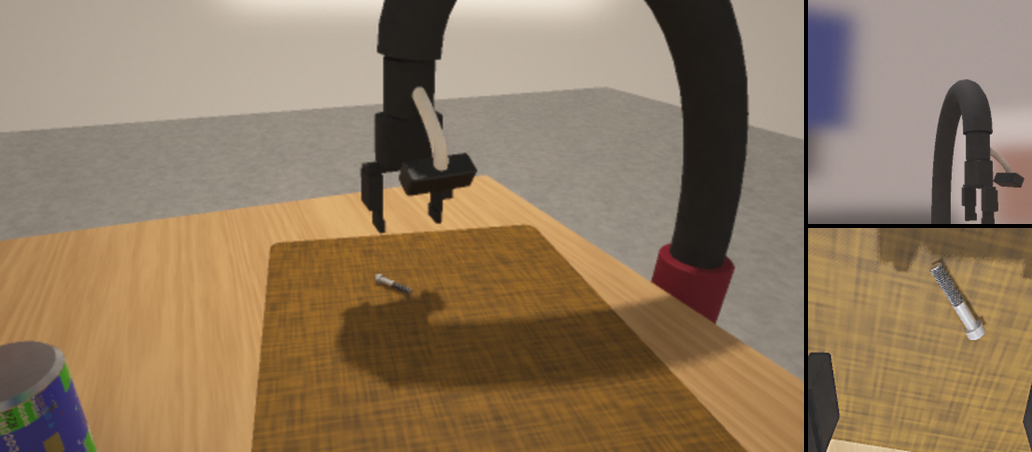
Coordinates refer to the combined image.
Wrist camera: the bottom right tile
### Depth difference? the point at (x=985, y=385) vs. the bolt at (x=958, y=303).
0.046 m.

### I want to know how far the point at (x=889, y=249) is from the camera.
0.172 m.

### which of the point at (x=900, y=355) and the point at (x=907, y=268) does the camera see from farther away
The point at (x=900, y=355).

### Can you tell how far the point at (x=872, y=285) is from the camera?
0.186 m.

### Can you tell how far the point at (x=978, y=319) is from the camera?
0.191 m.

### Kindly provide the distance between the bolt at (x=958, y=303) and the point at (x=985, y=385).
0.076 m.

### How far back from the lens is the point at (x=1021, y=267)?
0.171 m.

